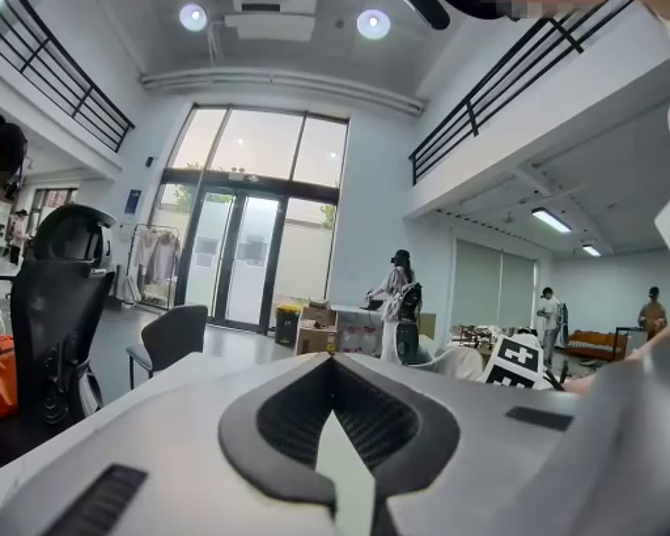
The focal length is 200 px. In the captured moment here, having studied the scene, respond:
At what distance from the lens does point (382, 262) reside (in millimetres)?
3394

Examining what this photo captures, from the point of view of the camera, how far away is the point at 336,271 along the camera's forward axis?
3267 millimetres

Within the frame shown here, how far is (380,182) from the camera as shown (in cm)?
346.7

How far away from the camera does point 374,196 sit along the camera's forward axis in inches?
135.26

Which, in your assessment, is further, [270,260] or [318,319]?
[270,260]

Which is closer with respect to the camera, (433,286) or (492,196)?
(492,196)

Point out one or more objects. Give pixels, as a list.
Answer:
- pale green board [346, 486]

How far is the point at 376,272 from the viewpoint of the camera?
11.048 feet

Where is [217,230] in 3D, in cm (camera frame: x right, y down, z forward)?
(-207.9, -65.0, 317.1)

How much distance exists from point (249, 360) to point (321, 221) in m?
2.51

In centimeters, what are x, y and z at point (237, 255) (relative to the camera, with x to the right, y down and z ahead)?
(-169.4, -20.6, 322.8)

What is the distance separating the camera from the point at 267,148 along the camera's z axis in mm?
3425

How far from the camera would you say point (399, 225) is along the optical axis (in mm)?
3477

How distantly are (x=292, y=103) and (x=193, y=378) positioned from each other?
4.79 meters

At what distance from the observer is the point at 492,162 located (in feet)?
5.22

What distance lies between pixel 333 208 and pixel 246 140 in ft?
7.55

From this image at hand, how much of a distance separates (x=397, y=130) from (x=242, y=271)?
4.22 meters

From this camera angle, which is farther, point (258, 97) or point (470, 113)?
point (258, 97)
